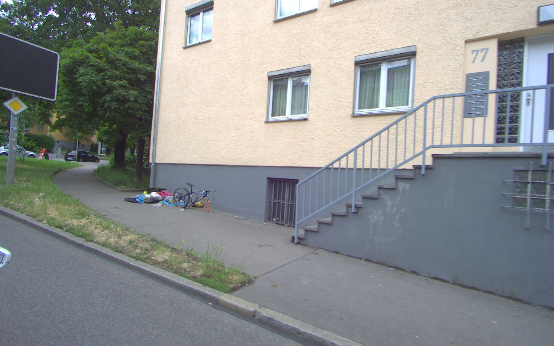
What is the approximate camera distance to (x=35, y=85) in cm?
883

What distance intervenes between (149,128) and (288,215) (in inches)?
293

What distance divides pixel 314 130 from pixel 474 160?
3.65 metres

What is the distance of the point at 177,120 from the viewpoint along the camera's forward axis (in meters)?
10.0

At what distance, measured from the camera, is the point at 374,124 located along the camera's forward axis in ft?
21.4

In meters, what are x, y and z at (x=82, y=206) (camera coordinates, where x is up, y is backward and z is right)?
(-0.63, -7.19, -4.95)

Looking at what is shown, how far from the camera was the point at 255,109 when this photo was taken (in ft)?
27.2

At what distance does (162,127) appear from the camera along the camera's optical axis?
10.4 metres

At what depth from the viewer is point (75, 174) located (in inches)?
689

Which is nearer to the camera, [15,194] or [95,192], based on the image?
[15,194]

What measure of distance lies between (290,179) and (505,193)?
4.54m

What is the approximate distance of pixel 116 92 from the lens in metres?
9.99

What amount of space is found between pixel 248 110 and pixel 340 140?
302cm

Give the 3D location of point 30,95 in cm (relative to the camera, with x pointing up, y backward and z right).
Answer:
(253, -878, -764)

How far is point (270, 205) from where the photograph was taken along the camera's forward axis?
26.5 feet

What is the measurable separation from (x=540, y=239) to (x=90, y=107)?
13.0 m

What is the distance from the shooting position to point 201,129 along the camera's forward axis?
9.37 metres

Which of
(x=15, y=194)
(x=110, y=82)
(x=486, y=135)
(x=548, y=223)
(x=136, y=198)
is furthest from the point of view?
(x=110, y=82)

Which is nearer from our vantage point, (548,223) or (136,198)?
(548,223)

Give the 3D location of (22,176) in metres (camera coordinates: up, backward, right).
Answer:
(0.19, -12.06, -10.83)

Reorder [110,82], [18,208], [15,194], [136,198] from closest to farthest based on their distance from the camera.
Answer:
[18,208], [15,194], [136,198], [110,82]

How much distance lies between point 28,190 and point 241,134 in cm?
628

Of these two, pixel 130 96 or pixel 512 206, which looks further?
pixel 130 96
